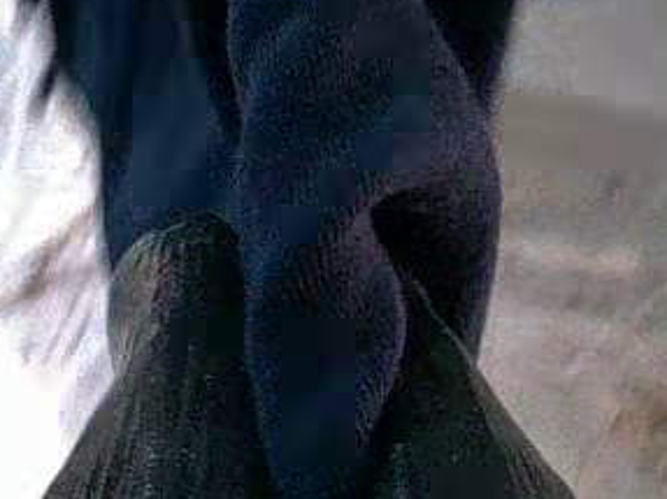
Q: Depth check: is point (342, 386) in front of point (42, 342) from the camera's point of view? (yes/no)
A: yes
Q: Estimate how far point (342, 386) lies from point (266, 124) in the physical scene. Report lengths in cm. Just the number.
A: 2.1
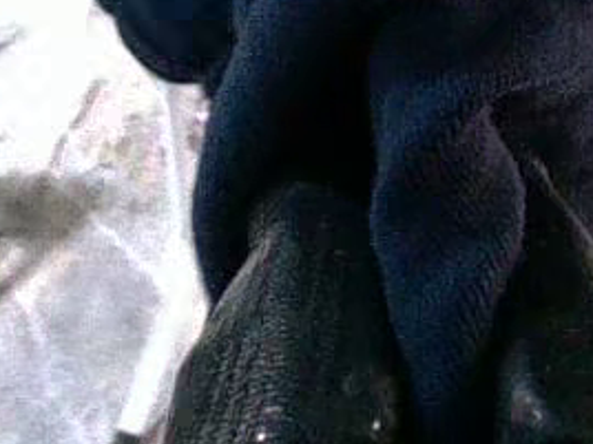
Q: Depth check: is point (171, 270) in front of point (63, 131) from the camera's point of view? (yes/no)
A: yes
Q: Estimate how far point (496, 339) lies from point (580, 3) in the physical scene. Report lengths in cm. Just the number.
A: 3.1
